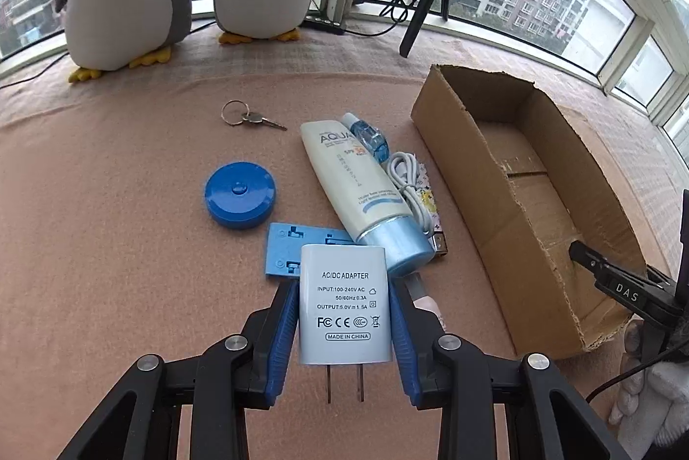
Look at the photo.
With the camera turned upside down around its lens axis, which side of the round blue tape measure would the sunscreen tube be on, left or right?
left
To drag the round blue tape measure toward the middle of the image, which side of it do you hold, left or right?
right
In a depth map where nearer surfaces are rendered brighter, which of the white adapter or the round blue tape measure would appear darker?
the round blue tape measure
